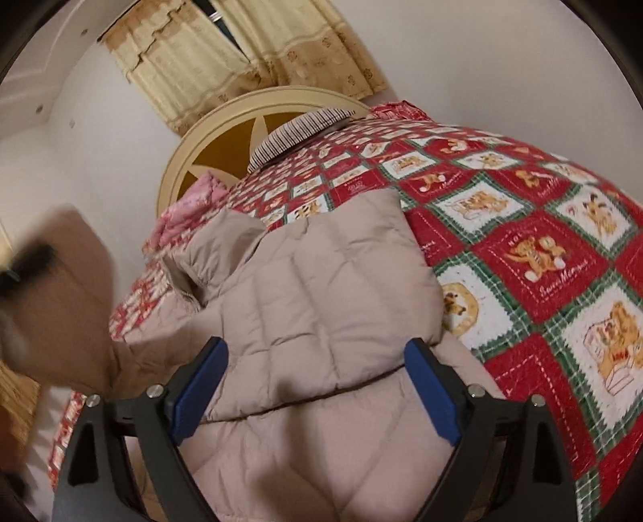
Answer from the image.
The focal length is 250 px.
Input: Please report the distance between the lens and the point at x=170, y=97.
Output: The point at x=170, y=97 appears at a camera distance of 47.1 inches.
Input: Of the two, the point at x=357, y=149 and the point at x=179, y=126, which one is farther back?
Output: Checking the point at x=357, y=149 against the point at x=179, y=126, the farther from the camera turns out to be the point at x=179, y=126.
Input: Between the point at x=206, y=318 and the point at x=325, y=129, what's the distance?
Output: A straight line from the point at x=206, y=318 to the point at x=325, y=129 would be 46.4 inches long.
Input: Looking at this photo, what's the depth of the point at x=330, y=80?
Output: The z-distance from the camera to the point at x=330, y=80 is 48.0 inches.
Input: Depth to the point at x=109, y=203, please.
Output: Along the camera's viewing axis, the point at x=109, y=203 is 62.2 inches out.
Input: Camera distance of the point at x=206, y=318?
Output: The camera sees the point at x=206, y=318 at a depth of 9.5 inches.
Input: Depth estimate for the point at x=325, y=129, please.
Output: Relative to the camera, the point at x=325, y=129 sits at a depth of 43.5 inches.
